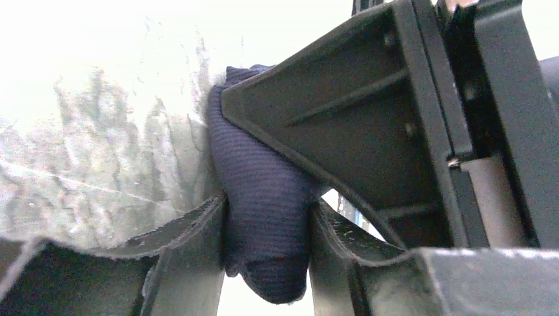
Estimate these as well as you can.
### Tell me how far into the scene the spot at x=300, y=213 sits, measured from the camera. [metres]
About 0.112 m

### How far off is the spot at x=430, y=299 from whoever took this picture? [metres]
About 0.035 m

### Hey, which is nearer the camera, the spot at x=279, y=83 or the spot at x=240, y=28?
The spot at x=279, y=83

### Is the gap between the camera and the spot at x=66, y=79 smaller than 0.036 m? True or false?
False

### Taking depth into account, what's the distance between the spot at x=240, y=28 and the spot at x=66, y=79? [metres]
About 0.089 m

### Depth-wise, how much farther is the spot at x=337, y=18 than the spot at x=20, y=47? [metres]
About 0.178 m

